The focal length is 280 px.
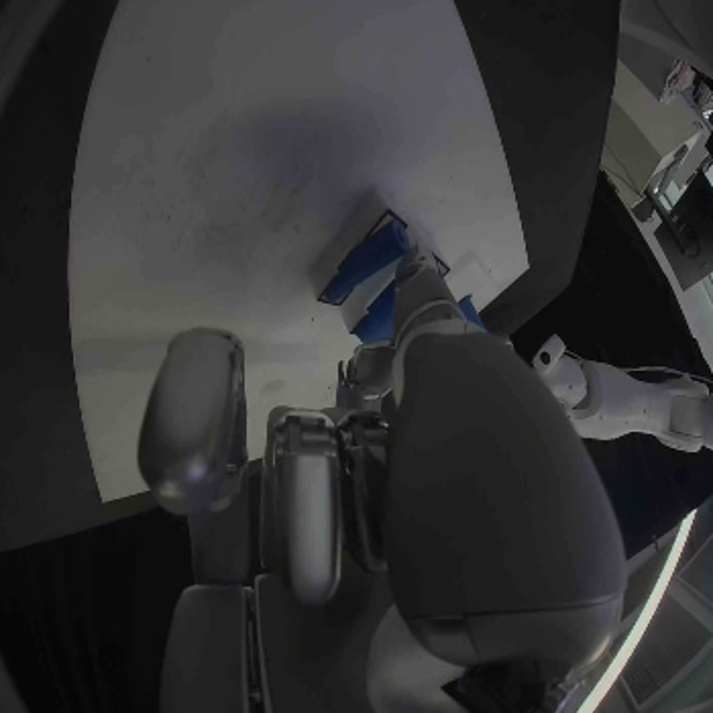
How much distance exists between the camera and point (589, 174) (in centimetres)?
19.9

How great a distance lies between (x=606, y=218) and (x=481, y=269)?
1.388 meters

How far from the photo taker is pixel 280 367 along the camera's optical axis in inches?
8.31

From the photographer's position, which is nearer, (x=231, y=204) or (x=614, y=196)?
(x=231, y=204)

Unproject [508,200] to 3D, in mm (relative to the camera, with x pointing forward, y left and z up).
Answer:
(186, -118, 103)

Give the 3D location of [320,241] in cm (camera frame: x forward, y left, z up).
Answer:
(14.0, 1.9, 4.8)

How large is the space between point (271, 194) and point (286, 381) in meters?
0.145

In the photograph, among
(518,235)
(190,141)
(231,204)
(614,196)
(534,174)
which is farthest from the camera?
(614,196)

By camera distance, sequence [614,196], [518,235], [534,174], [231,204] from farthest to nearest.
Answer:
[614,196] → [518,235] → [534,174] → [231,204]

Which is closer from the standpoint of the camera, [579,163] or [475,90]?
[475,90]

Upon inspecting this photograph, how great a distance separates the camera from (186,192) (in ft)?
0.281

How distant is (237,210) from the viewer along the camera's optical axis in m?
0.103

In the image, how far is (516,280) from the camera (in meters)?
0.337

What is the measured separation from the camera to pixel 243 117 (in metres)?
0.078

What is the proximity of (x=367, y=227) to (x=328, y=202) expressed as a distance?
0.101 feet

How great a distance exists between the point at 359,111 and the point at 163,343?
0.426ft

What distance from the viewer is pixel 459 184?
0.495ft

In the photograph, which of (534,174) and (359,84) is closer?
(359,84)

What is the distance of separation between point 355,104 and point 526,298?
0.475 meters

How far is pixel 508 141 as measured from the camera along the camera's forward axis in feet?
0.453

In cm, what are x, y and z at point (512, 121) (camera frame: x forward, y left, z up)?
(12.6, -8.9, 11.7)

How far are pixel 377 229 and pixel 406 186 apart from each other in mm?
27

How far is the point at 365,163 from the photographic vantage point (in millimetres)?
116
